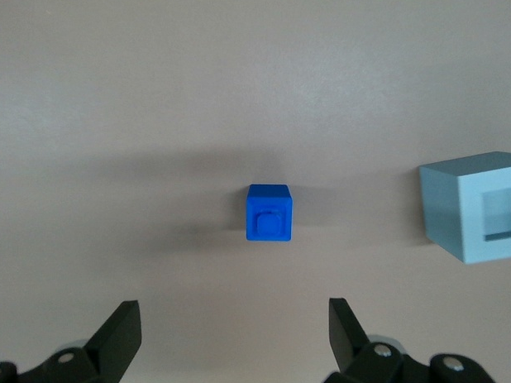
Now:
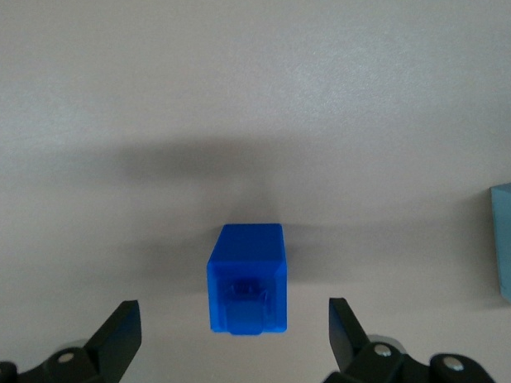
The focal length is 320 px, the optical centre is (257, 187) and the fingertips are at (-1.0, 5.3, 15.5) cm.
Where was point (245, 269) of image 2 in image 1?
[269, 201]
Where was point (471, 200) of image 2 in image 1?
[406, 173]
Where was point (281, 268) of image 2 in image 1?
[289, 201]
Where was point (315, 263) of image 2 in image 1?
[308, 211]
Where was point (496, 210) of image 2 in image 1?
[423, 181]
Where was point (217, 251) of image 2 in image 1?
[250, 194]
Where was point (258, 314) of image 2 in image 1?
[276, 224]
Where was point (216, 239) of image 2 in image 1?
[246, 192]
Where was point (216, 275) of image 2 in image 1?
[252, 204]
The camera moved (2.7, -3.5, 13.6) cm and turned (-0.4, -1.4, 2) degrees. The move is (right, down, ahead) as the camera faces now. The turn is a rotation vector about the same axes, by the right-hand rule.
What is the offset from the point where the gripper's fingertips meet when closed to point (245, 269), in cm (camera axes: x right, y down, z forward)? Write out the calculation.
In image 1: (269, 201)
Lens distortion: small
With the camera's turn undone = (269, 201) rotated by (0.4, 1.4, -2) degrees = (277, 198)
Parallax in y = 198 − 269 = -71 px
Pixels from centre = 198 − 187 = 11 px
Depth = (focal length × move down − pixels from centre × move ahead) ÷ parallax = (320 × (-3.5) − 11 × 13.6) ÷ (-71) = (-1120 − 149.6) ÷ (-71) = -1269.6 ÷ (-71) = 17.9 cm
Right of the camera = (x − centre x) × depth ÷ focal length = (245 − 257) × 17.9 ÷ 320 = -0.7 cm
Down from the camera = (y − centre y) × depth ÷ focal length = (269 − 187) × 17.9 ÷ 320 = 4.6 cm
From the fingertips = (right, down, depth) − fingertips = (-0.7, 4.6, 17.9) − (-1.0, 5.3, 15.5) = (0.3, -0.7, 2.4) cm
Between the fingers? no
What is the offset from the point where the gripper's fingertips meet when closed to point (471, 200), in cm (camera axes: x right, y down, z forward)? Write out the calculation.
In image 1: (406, 173)
Lens distortion: small
With the camera's turn undone = (406, 173) rotated by (0.4, 1.4, -2) degrees = (415, 165)
Parallax in x = 415 − 471 = -56 px
Pixels from centre = 415 − 257 = 158 px
Depth = (focal length × move right − pixels from centre × move ahead) ÷ parallax = (320 × 2.7 − 158 × 13.6) ÷ (-56) = (864 − 2148.8) ÷ (-56) = -1284.8 ÷ (-56) = 22.9 cm
Right of the camera ≈ 15.5 cm
Down from the camera ≈ 1.0 cm
From the fingertips = (right, down, depth) − fingertips = (15.5, 1.0, 22.9) − (-1.0, 5.3, 15.5) = (16.5, -4.3, 7.4) cm
Between the fingers? no
